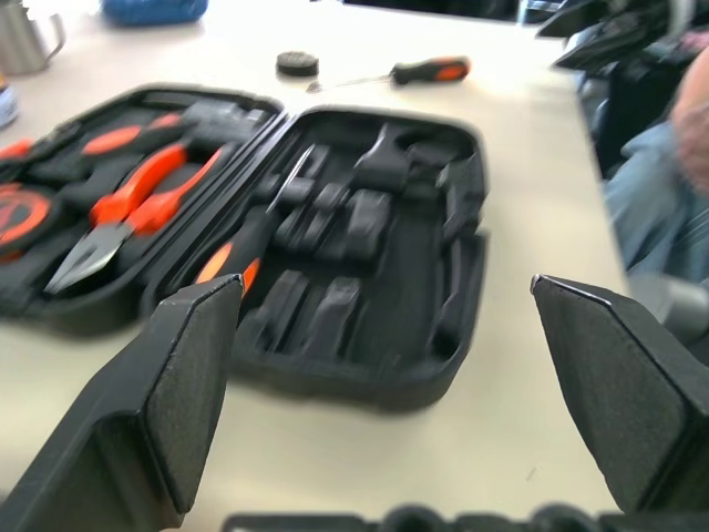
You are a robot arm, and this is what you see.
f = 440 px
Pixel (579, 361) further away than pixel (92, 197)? no
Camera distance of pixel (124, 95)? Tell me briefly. Around 0.352 m.
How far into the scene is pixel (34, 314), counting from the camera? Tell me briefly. The camera is 0.178 m from pixel (34, 314).
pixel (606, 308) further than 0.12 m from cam no
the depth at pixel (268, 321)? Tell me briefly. 0.184 m.
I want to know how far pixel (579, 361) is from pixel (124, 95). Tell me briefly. I'd say 0.389 m.
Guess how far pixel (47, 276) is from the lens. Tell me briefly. Pixel (47, 276) sits about 0.201 m away.
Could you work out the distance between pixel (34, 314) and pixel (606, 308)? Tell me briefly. I'd say 0.204 m.
